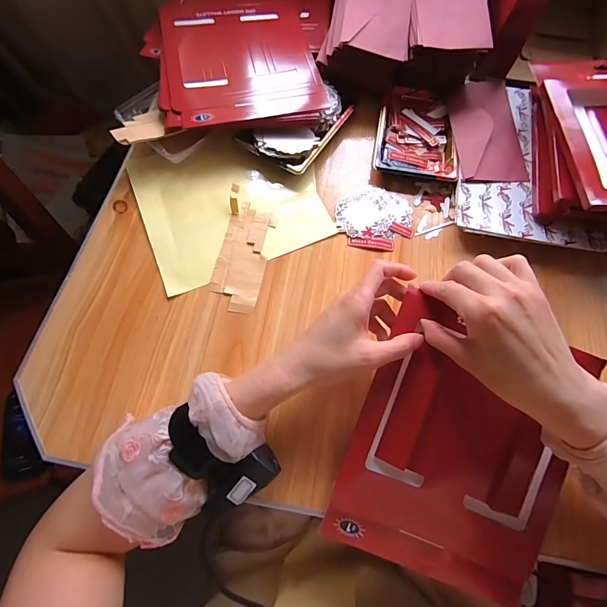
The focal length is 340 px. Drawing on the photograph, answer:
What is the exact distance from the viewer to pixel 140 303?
1.325 ft

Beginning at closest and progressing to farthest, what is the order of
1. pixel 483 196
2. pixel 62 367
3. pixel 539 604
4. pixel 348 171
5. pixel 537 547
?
pixel 537 547
pixel 62 367
pixel 483 196
pixel 348 171
pixel 539 604

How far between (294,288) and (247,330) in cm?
7.4

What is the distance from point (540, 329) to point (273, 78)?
452mm

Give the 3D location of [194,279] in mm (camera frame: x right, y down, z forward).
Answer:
(-130, -30, 413)

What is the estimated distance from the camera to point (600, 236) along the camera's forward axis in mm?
404

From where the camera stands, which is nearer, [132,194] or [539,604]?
[132,194]

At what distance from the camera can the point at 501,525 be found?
314 millimetres

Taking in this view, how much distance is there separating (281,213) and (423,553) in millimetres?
395

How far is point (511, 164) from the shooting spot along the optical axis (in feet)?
1.441

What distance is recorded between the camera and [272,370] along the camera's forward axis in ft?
0.992

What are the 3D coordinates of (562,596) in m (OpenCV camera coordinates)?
(0.443, 0.499, 0.590)

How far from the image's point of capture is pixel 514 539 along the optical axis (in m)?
0.311

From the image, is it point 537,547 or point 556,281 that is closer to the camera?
point 537,547

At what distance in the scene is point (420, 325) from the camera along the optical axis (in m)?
0.316

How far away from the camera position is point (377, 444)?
320mm

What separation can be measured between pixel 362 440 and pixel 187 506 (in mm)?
158

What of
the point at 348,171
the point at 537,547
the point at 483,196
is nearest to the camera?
the point at 537,547

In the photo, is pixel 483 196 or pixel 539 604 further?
pixel 539 604

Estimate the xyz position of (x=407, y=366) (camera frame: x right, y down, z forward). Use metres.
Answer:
(0.099, 0.058, 0.321)

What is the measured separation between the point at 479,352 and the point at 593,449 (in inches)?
3.88

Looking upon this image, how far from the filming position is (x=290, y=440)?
0.357 meters

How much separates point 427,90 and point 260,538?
653mm
